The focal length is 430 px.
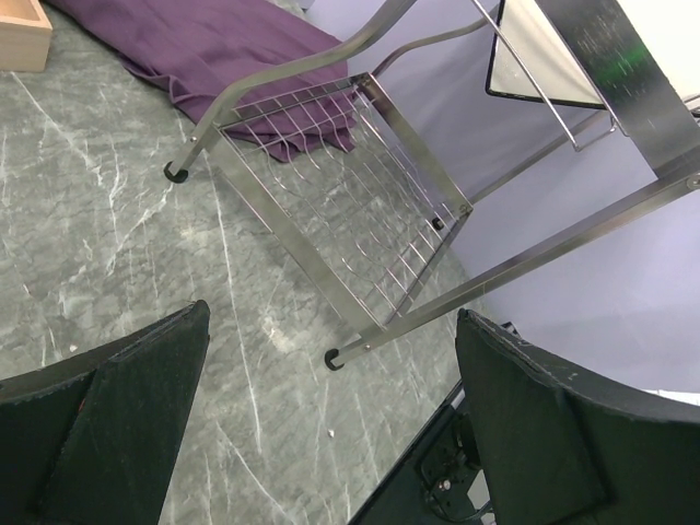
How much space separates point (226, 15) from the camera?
1.847ft

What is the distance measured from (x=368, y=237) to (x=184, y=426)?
49.6 centimetres

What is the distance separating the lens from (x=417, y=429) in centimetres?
51.0

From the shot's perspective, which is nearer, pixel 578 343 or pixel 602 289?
pixel 602 289

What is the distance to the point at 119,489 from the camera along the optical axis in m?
0.09

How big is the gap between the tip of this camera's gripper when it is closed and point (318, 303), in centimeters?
34.9

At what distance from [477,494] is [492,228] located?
411 mm

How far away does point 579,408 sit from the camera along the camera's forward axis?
6.8cm

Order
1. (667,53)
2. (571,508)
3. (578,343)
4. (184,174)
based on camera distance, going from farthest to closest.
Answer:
(578,343)
(184,174)
(667,53)
(571,508)

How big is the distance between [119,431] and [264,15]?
668 mm

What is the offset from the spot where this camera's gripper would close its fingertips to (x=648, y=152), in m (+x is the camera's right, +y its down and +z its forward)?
(0.187, -0.086, 0.106)

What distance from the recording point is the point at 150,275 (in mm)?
380

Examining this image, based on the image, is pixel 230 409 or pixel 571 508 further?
pixel 230 409

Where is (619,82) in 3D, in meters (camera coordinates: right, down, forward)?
(0.158, -0.106, 0.246)

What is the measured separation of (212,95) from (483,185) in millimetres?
454

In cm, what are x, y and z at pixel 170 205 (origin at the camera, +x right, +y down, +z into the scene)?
(-17.7, -6.0, 42.4)

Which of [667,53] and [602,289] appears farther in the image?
[602,289]

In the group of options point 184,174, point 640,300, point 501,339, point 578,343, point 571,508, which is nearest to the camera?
point 571,508

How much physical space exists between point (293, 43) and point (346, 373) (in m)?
0.49

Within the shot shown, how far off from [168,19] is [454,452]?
1.995 ft

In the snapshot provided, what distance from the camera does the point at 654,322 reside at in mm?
635

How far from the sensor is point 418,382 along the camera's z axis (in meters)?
0.55

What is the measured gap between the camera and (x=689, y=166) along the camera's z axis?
0.803 ft

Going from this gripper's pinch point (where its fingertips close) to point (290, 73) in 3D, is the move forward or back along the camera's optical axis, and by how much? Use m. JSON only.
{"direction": "forward", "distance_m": 0.171}

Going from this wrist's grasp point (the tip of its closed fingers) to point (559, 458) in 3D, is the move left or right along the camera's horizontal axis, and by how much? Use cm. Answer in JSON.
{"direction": "right", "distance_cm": 4.3}

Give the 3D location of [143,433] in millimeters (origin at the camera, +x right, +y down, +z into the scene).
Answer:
(-50, 41, 104)

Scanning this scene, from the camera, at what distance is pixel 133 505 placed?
99 millimetres
